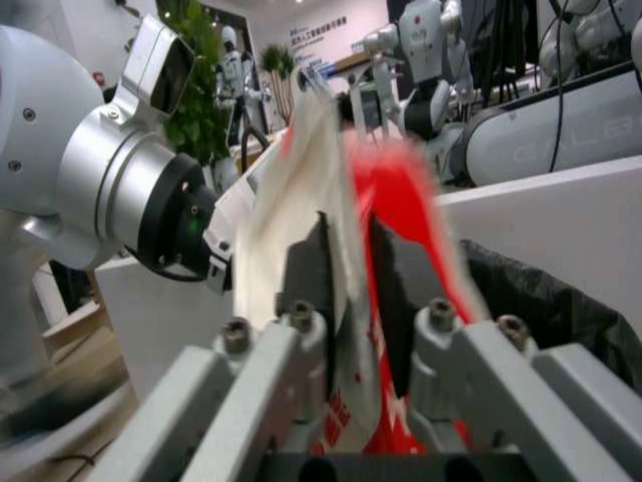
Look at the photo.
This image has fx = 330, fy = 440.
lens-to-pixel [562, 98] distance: 68cm
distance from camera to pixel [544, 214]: 26cm
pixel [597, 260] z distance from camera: 26cm
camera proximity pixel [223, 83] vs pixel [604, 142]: Pixel [604, 142]
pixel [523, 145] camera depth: 70cm
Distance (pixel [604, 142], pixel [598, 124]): 3cm
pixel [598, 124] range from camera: 65cm
